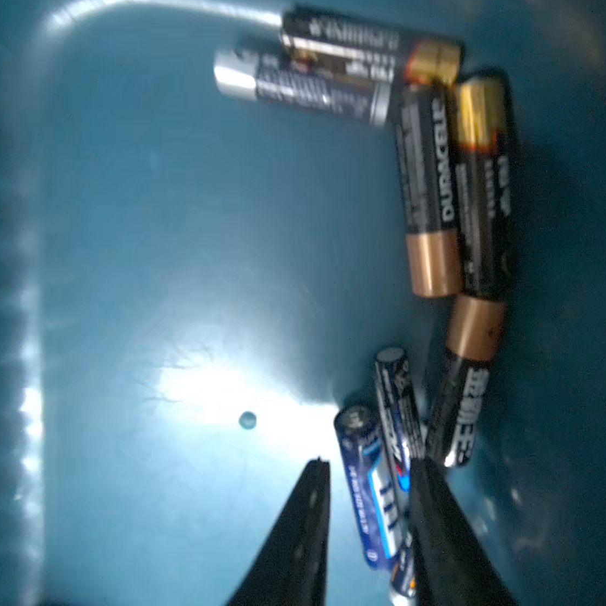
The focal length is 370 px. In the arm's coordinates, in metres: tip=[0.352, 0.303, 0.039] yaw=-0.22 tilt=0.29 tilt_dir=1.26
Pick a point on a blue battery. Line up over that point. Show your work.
Blue battery: pixel (363, 484)
Spot straight below the gripper: (353, 457)
Offset right in the picture ~ 0.003 m
Offset up in the picture ~ -0.008 m
Picture right, in the arm's axes = (cos(yaw), sin(yaw)) = (cos(-0.22), sin(-0.22)) = (0.976, -0.218)
Picture up, in the arm's axes = (-sin(yaw), cos(yaw)) = (0.218, 0.976)
Move = offset right * picture right + offset up * picture up = 0.003 * (0.976, -0.218) + (-0.008) * (0.218, 0.976) = (0.001, -0.008) m
Target = tip + move = (0.352, 0.303) + (0.001, -0.008) = (0.353, 0.295) m
Distance to move = sqrt(0.001**2 + (-0.008)**2) = 0.008 m
Lined up before moving (within 0.02 m)? 0.008 < 0.02, so yes
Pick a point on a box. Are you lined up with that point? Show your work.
Box: pixel (159, 235)
Spot straight below the gripper: (353, 457)
Offset right in the picture ~ -0.054 m
Offset up in the picture ~ 0.059 m
Picture right, in the arm's axes = (cos(yaw), sin(yaw)) = (cos(-0.22), sin(-0.22)) = (0.976, -0.218)
Picture up, in the arm's axes = (-sin(yaw), cos(yaw)) = (0.218, 0.976)
Move = offset right * picture right + offset up * picture up = -0.054 * (0.976, -0.218) + 0.059 * (0.218, 0.976) = (-0.040, 0.069) m
Target = tip + move = (0.352, 0.303) + (-0.040, 0.069) = (0.312, 0.372) m
Distance to move = sqrt((-0.040)**2 + 0.069**2) = 0.080 m
Lined up (within 0.02 m)? 0.080 >= 0.02, so no
